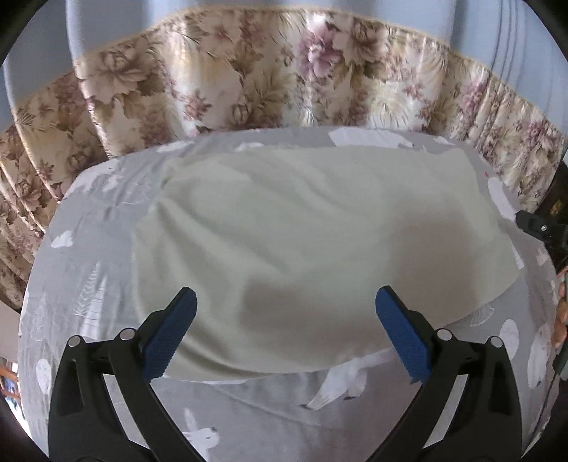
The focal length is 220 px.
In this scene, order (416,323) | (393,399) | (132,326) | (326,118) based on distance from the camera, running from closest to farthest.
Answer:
1. (416,323)
2. (393,399)
3. (132,326)
4. (326,118)

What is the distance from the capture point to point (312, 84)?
36.7cm

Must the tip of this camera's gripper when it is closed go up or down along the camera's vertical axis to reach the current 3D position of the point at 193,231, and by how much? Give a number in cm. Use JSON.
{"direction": "up", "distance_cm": 3.2}

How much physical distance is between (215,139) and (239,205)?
239 mm

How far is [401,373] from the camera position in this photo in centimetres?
14.5

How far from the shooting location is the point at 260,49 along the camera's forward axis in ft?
1.14

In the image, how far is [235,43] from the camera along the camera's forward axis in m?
0.29

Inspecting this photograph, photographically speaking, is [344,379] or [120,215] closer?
[344,379]

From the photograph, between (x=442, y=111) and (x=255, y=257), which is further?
(x=442, y=111)

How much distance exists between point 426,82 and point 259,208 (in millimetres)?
474

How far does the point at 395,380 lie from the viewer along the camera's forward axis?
0.14 meters

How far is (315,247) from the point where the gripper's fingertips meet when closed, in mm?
48

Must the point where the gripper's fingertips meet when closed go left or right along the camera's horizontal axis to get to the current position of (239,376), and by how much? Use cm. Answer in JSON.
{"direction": "left", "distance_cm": 3.0}

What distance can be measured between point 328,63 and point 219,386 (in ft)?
1.64

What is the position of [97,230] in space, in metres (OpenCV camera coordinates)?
(-0.276, 0.003, 0.238)

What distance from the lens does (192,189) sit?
205 millimetres

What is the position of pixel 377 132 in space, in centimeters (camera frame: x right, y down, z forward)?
(19.0, -19.6, 38.9)

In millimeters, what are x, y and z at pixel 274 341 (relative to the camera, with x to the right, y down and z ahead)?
(-6, 76, 134)

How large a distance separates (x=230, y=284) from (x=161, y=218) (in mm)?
89

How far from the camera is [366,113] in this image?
0.48m

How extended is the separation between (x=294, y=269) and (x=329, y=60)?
391 millimetres

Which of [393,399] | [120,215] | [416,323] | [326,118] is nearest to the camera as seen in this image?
[416,323]

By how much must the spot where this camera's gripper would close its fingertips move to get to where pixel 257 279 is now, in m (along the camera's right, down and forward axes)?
(-0.019, 0.002, 0.023)

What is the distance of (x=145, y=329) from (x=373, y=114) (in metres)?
0.59

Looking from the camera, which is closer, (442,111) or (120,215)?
(120,215)

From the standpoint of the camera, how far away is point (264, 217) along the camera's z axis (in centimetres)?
17.9

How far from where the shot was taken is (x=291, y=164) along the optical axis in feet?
0.72
